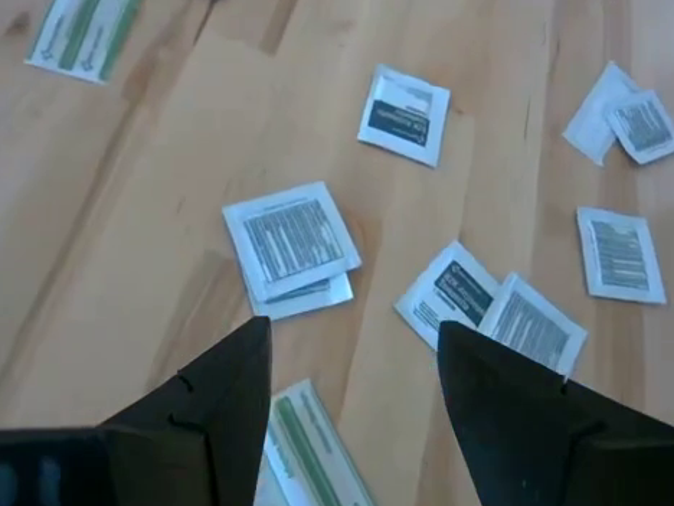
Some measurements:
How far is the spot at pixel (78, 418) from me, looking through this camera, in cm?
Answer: 18.5 cm
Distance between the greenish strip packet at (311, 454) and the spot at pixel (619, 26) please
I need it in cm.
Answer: 39.0 cm
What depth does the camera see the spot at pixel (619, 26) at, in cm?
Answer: 37.1 cm
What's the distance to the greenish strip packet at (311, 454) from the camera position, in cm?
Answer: 20.4 cm
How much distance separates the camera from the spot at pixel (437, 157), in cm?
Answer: 27.8 cm
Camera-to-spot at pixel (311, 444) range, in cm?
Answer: 20.6 cm
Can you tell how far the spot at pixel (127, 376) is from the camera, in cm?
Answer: 19.5 cm
